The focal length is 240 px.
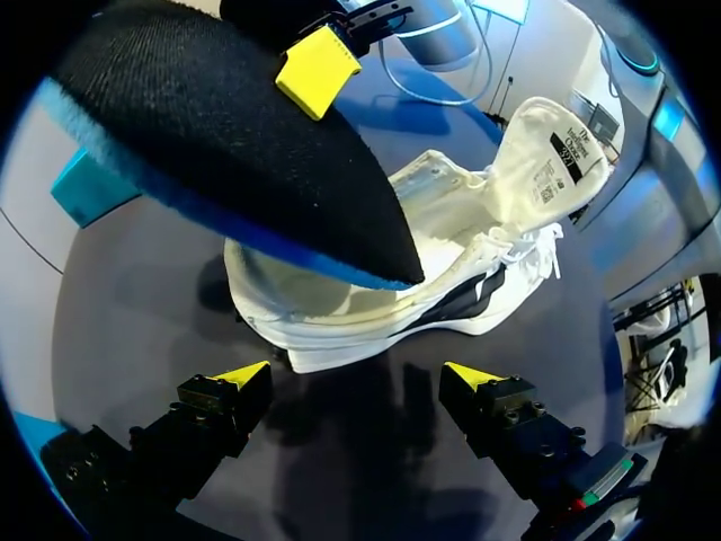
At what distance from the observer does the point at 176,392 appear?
0.151 meters

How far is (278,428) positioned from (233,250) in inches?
5.73

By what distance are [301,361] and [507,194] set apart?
185mm

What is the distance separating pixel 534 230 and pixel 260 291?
13.8 cm

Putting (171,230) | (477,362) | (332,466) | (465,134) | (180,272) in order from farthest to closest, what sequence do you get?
(465,134) > (171,230) > (180,272) > (477,362) > (332,466)

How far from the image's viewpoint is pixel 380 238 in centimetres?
6.6

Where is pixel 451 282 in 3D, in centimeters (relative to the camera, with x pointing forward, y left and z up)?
(10.6, -4.3, -0.3)

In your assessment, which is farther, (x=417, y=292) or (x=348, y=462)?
(x=348, y=462)

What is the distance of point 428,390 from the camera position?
0.170 metres

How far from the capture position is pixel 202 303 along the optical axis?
191 mm

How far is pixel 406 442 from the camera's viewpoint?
151 millimetres

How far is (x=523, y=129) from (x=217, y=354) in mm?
278

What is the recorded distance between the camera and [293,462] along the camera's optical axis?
13.9 centimetres

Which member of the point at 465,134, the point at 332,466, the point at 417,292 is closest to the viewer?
the point at 417,292

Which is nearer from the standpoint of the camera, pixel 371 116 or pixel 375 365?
pixel 375 365

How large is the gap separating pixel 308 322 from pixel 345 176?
0.224 ft

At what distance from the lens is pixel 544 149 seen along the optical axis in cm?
9.3

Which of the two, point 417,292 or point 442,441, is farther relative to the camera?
point 442,441

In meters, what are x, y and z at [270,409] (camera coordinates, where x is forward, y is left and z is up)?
(0.158, 0.069, -0.105)

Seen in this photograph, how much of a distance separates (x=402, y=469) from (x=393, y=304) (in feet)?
0.472

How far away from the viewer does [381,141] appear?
307 millimetres

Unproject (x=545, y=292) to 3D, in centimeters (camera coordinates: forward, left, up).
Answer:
(21.3, -21.7, -1.9)

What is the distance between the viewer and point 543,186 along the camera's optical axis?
0.105 m
